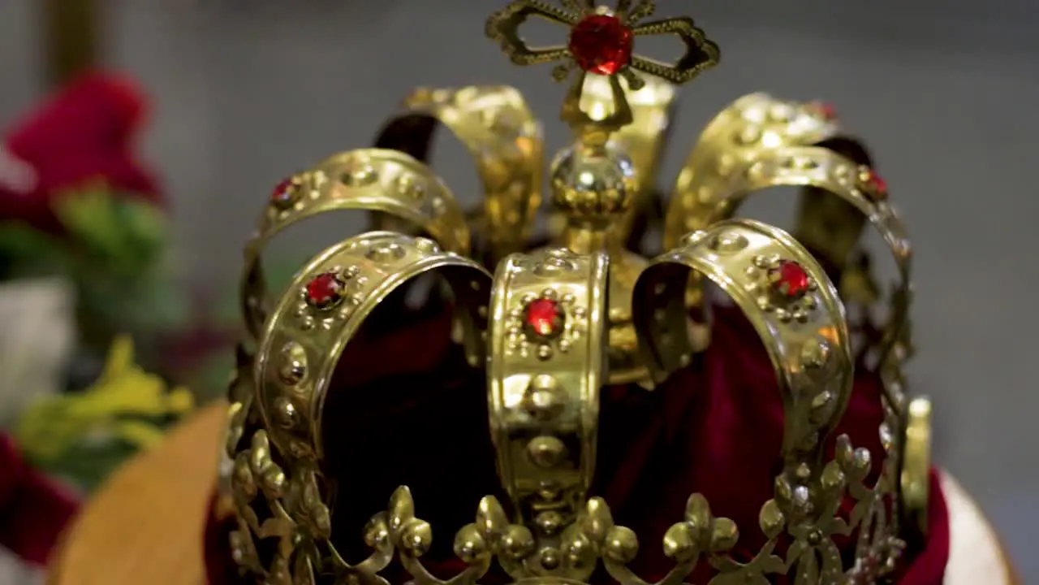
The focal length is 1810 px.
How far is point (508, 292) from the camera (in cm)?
43.0
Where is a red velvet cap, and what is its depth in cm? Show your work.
Pixel: (637, 447)
Edge pixels: (216, 525), (938, 493)
Apparent span = √((938 - 216)² + (525 - 493)²) = 723 px
Real span ≈ 19.7 cm
Distance from the camera = focal length · real span / apparent span = 1810 · 19.7 / 723 = 49.3 cm
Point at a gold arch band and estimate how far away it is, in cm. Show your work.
Pixel: (847, 192)
Edge pixels: (756, 156), (907, 298)
Apparent span = √((907 - 756)² + (298 - 156)²) = 207 px
Real span ≈ 5.7 cm
Distance from the camera = focal length · real span / apparent span = 1810 · 5.7 / 207 = 49.8 cm
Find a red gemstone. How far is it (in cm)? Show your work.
Pixel: (601, 44)
Edge pixels: (571, 36), (631, 51)
Apparent span = √((631 - 571)² + (51 - 36)²) = 62 px
Real span ≈ 1.5 cm
Distance from the camera = focal length · real span / apparent span = 1810 · 1.5 / 62 = 43.8 cm
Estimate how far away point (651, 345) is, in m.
0.496
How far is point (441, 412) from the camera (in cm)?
49.9
